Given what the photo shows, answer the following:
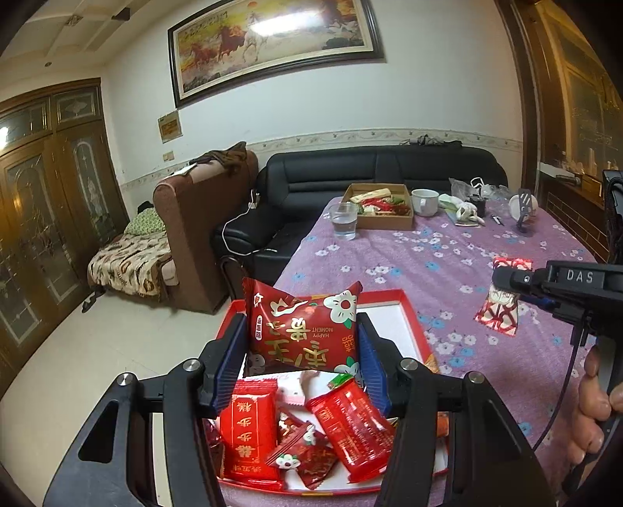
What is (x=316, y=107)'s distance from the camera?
1624 millimetres

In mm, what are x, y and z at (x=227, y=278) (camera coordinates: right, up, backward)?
(-472, -149, -1527)

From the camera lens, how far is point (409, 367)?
0.219 feet

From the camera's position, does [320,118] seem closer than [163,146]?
Yes

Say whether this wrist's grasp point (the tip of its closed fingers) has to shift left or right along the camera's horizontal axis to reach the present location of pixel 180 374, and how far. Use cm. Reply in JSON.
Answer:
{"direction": "left", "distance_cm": 3.8}

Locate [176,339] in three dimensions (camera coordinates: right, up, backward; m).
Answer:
(-0.801, -0.547, -1.364)

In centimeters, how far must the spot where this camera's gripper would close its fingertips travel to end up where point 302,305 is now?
2.3

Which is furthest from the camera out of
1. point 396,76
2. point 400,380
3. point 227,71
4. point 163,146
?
point 163,146

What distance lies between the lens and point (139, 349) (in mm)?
1292

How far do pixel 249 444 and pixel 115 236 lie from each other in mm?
3277

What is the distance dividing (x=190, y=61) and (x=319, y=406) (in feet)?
8.646

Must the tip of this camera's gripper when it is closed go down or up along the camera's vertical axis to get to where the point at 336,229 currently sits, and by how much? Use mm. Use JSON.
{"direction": "up", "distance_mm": 97}

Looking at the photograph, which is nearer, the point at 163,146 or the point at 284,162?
the point at 284,162

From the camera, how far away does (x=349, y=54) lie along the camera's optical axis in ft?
4.291

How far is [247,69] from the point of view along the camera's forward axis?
1540mm

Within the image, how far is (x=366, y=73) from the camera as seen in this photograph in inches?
54.22

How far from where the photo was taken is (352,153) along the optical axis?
1.570 metres

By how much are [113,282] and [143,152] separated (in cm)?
155.6

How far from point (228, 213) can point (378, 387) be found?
1.600 metres

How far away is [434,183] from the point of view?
1.381 m

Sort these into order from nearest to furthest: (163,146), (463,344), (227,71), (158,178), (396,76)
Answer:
(463,344) → (396,76) → (227,71) → (163,146) → (158,178)

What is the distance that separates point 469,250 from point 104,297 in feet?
9.358

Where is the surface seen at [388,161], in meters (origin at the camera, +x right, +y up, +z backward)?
(0.608, 0.644, -1.480)

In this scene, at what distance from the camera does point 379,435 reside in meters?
0.153

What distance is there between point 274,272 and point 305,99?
1359mm

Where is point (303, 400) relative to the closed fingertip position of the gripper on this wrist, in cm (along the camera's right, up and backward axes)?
(0.4, -10.8, -7.6)
